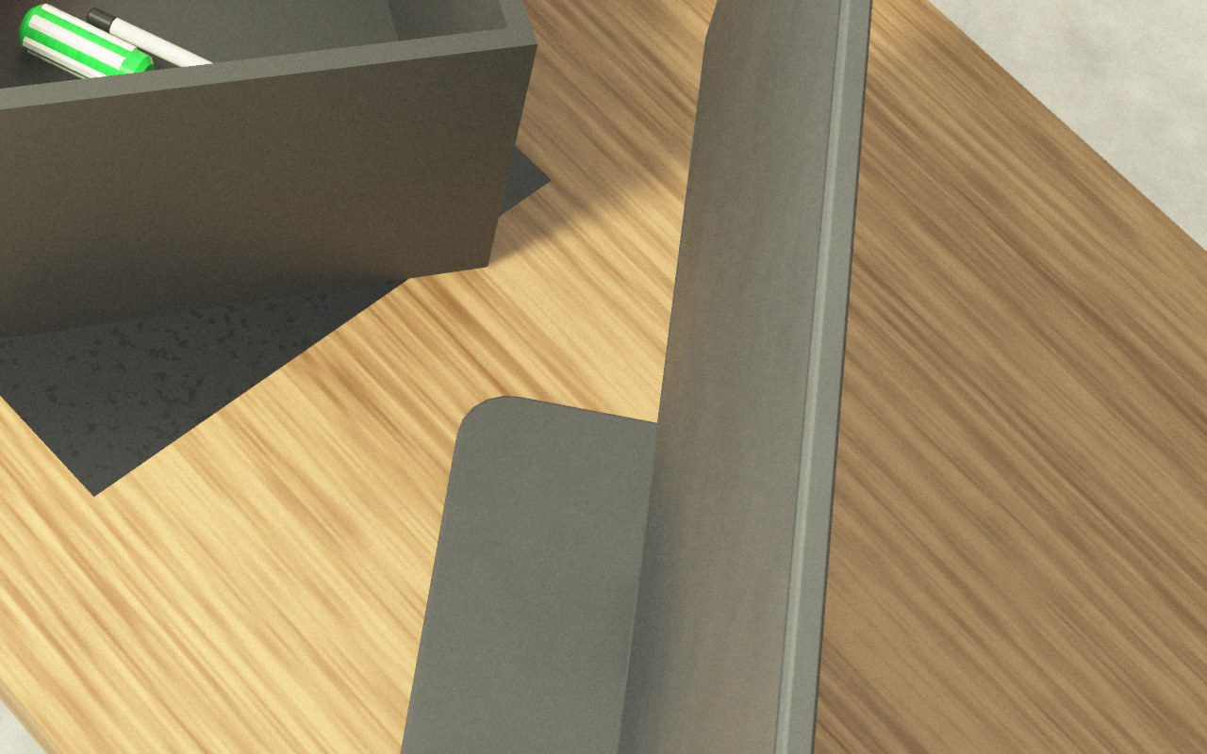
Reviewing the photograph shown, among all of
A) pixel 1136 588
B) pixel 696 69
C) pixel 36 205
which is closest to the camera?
pixel 36 205

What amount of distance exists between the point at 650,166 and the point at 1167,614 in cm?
33.4

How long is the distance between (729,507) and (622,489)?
1.142ft

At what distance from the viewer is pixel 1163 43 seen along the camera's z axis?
237.5 cm

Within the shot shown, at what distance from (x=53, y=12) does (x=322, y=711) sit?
37.6cm

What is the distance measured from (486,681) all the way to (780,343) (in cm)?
37.1

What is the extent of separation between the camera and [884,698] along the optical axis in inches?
43.21

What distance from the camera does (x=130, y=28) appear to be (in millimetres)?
1207

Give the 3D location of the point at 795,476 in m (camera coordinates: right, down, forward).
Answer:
(0.051, 0.027, 0.658)

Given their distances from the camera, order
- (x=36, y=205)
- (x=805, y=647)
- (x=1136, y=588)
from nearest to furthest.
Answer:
(x=805, y=647)
(x=36, y=205)
(x=1136, y=588)

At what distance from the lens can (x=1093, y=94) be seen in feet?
7.630

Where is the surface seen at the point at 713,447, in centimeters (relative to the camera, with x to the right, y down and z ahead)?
(3.8, 2.4, 84.1)

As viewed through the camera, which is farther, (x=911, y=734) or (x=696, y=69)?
(x=696, y=69)

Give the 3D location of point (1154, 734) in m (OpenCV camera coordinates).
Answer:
(0.249, 0.162, 1.111)

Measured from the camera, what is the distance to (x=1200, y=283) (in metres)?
1.251

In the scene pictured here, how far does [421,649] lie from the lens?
1.063 m

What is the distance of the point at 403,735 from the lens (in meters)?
1.050

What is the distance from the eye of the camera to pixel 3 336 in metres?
1.117

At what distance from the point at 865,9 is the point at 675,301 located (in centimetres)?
34.3

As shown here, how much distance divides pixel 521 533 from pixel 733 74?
0.765ft

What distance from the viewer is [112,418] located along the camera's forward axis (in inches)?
43.55

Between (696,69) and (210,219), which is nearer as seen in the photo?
(210,219)
